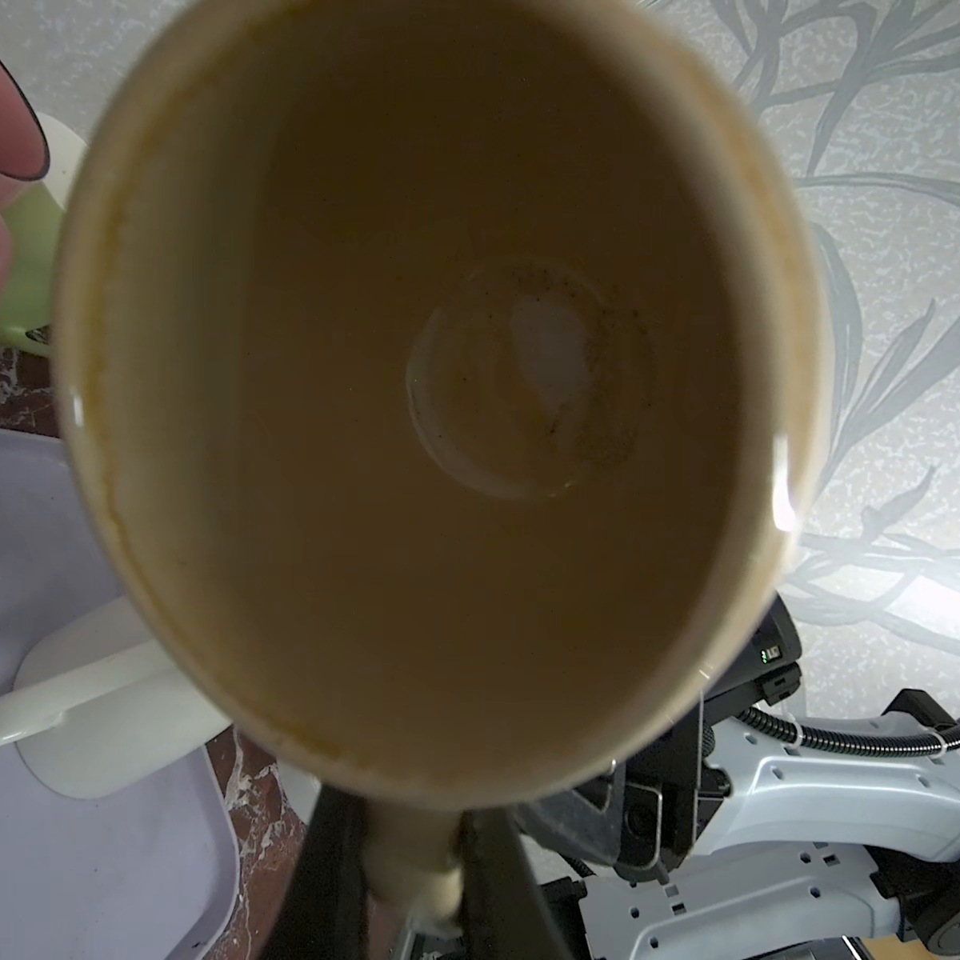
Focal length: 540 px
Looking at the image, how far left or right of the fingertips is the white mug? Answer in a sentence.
The off-center distance of the white mug from the gripper centerline is 141 millimeters to the left.

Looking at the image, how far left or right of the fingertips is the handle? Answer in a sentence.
With respect to the gripper tips, the lateral displacement of the handle is 2 millimeters to the left.

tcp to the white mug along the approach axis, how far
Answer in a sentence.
The remaining forward travel before the fingers are even with the white mug is 105 millimeters.

